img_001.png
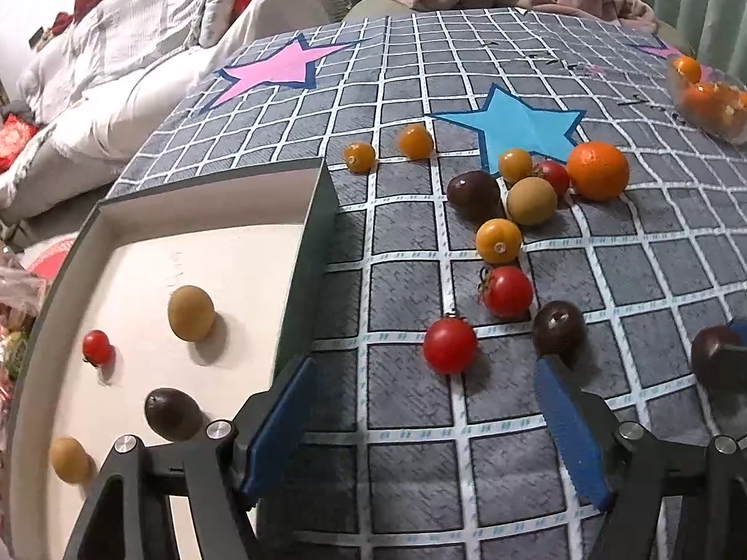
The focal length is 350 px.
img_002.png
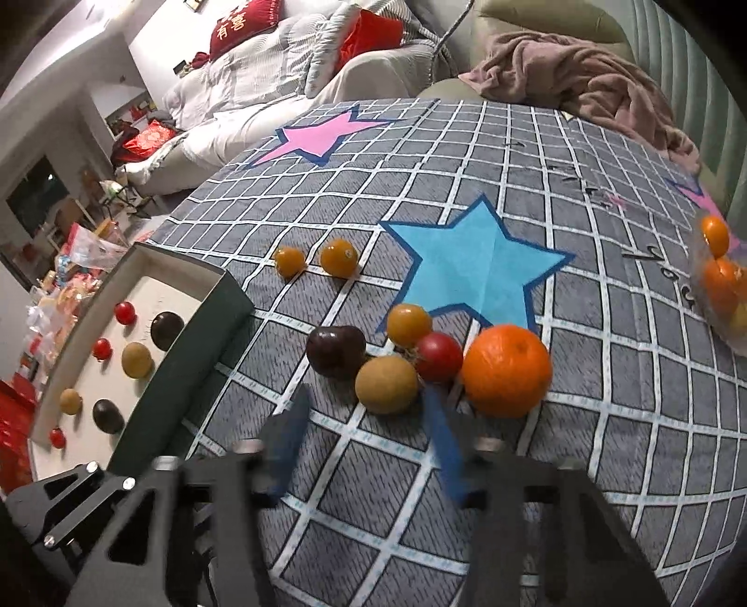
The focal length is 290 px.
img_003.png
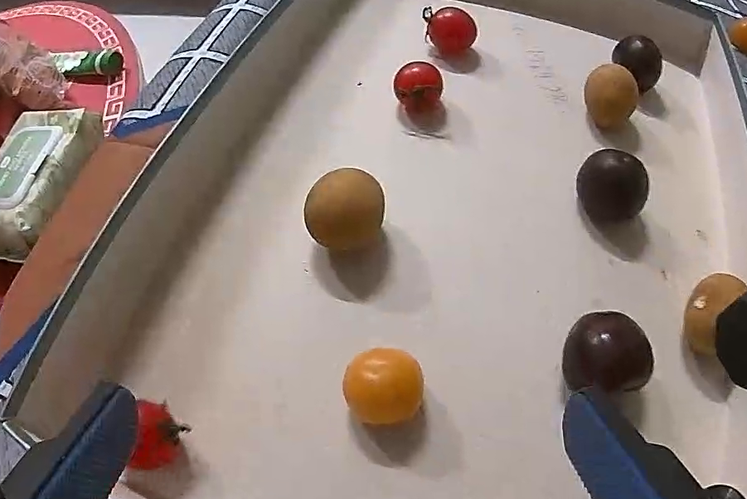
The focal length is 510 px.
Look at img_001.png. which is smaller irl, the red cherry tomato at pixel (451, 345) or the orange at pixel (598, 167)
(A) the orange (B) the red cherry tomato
(B)
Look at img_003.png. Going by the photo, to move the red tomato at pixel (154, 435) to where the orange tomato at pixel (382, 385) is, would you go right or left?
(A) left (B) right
(B)
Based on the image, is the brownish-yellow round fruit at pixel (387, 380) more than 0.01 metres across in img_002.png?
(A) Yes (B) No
(A)
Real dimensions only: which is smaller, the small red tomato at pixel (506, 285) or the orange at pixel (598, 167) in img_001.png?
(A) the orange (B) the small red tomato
(B)
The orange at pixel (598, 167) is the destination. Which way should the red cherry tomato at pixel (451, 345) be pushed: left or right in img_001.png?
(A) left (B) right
(B)
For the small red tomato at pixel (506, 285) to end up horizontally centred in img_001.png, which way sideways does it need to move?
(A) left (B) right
(A)
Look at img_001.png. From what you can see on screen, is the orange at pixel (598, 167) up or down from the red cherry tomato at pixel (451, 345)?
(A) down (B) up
(B)
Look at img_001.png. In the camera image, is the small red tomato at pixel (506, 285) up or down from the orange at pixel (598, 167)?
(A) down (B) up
(A)
